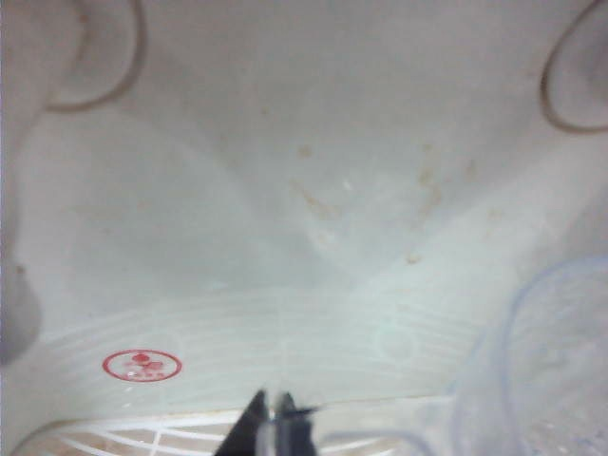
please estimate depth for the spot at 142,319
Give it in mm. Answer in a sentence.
I'd estimate 131mm.

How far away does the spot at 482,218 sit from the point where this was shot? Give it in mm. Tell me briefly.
About 110mm.

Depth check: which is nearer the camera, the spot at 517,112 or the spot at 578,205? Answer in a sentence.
That would be the spot at 517,112.

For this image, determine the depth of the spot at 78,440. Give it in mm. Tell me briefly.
187mm.

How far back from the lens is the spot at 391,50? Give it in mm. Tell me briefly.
Approximately 74mm.

